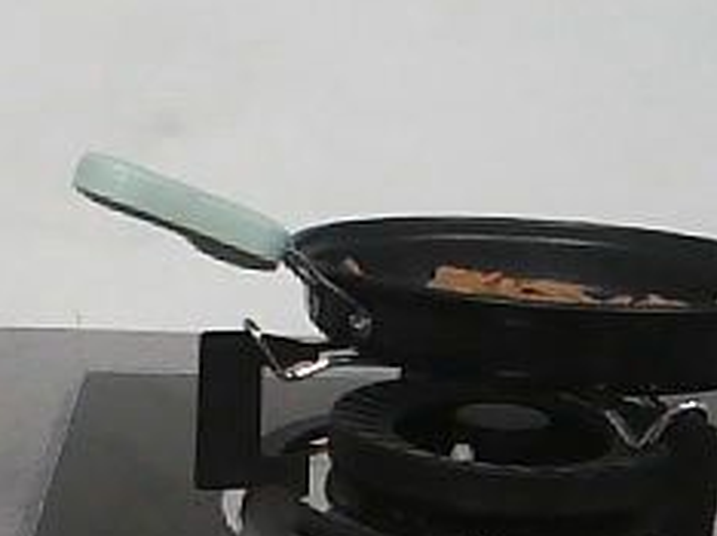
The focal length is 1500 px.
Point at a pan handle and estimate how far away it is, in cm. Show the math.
Pixel: (240, 237)
Edge pixels: (81, 162), (284, 256)
Size in pixels = √((284 - 81)² + (256 - 162)²) = 224 px
Actual size ≈ 6.3 cm
Distance from the camera = focal length · actual size / size in pixels = 1500 · 6.3 / 224 = 42.2 cm
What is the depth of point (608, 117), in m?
0.730
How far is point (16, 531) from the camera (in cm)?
47.9
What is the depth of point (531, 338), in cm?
40.3
